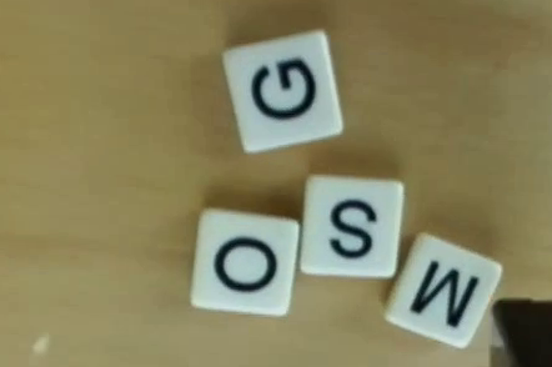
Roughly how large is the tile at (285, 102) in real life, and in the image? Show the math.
Actual size ≈ 1.9 cm
Opposite edges: (273, 40), (294, 144)
Size in the image = √((294 - 273)² + (144 - 40)²) = 106 px
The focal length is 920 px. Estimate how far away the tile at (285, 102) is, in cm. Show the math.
Distance = focal length · actual size / size in the image = 920 · 1.9 / 106 = 16.5 cm
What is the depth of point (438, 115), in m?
0.175
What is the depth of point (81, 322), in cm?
17.5
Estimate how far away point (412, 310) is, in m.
0.181
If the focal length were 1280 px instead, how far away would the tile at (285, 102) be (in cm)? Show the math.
Distance = focal length · actual size / size in the image = 1280 · 1.9 / 106 = 22.9 cm
